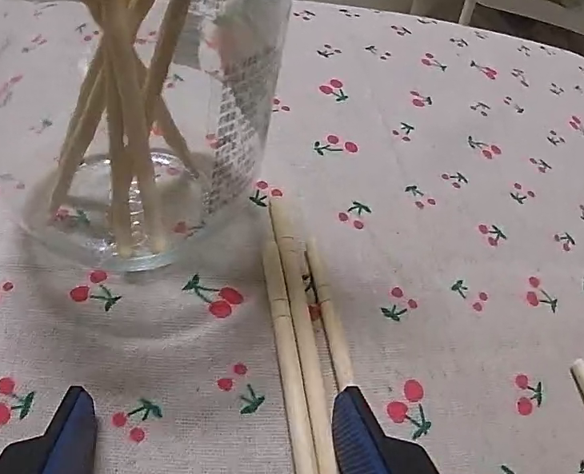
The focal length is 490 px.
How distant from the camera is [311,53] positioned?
0.800 ft

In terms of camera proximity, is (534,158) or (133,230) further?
(534,158)

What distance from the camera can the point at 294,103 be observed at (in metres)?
0.215

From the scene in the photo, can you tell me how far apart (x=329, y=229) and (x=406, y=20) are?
19.1 cm

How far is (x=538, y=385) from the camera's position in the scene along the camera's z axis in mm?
146

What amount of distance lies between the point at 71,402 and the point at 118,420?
18mm

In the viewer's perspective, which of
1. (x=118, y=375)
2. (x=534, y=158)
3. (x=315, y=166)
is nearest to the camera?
(x=118, y=375)

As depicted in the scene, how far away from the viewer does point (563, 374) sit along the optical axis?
0.495 ft

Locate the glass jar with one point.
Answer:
(126, 71)

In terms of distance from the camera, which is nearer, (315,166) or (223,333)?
(223,333)

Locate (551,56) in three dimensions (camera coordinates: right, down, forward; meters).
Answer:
(0.194, -0.132, 0.308)

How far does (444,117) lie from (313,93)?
0.215 ft

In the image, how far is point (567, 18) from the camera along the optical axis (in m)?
0.739

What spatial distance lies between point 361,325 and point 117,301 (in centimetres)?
7.4

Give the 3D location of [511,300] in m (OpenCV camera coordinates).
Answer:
(0.081, 0.021, 0.167)

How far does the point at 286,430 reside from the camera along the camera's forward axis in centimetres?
12.3

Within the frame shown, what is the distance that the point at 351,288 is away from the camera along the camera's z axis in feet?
0.516

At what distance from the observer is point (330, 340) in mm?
142
